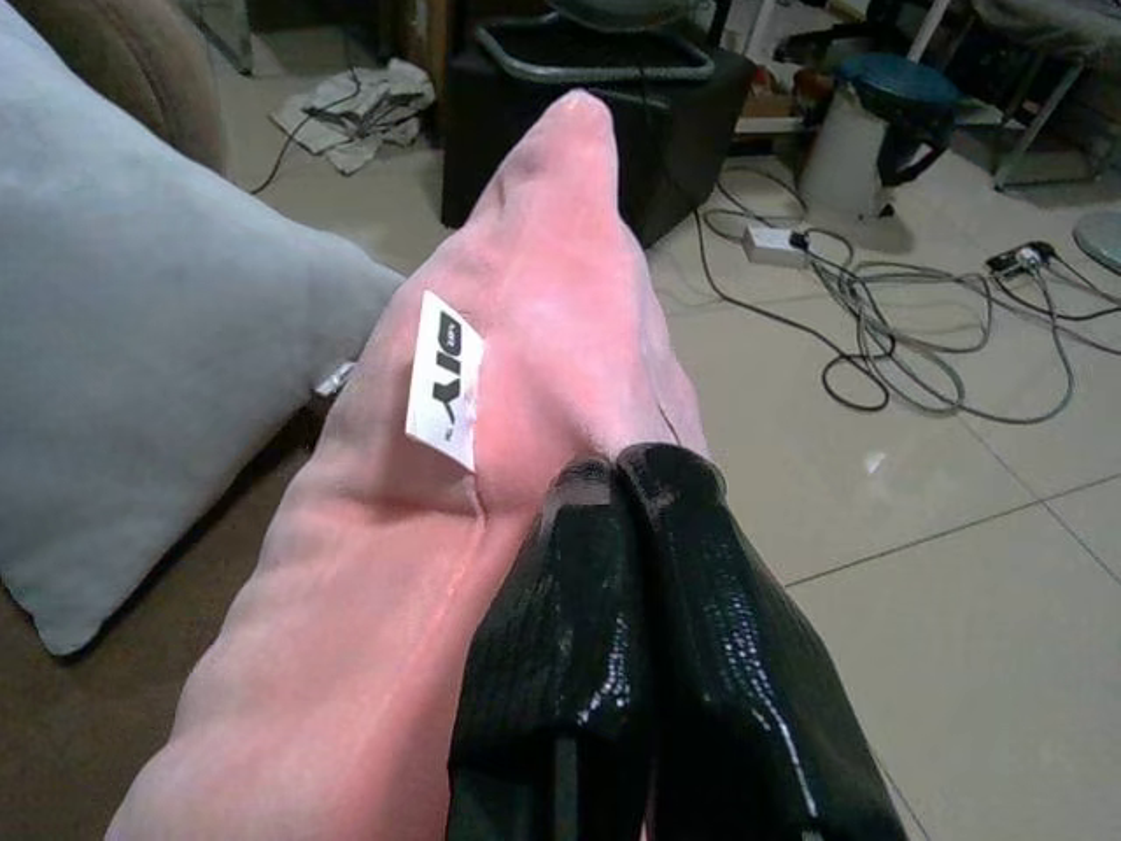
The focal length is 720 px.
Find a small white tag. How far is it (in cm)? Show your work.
Position in the image: (449, 346)
Edge pixels: (412, 378), (477, 383)
Size in pixels = √((477 - 412)² + (383 - 378)²) = 65 px
Physical size ≈ 1.2 cm
Depth = focal length × physical size / size in pixels = 720 × 1.2 / 65 = 13.3 cm
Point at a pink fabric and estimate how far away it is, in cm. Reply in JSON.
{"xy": [317, 713], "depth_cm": 11.2}
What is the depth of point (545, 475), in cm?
12.0
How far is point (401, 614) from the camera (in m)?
0.12
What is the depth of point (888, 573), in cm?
101.1
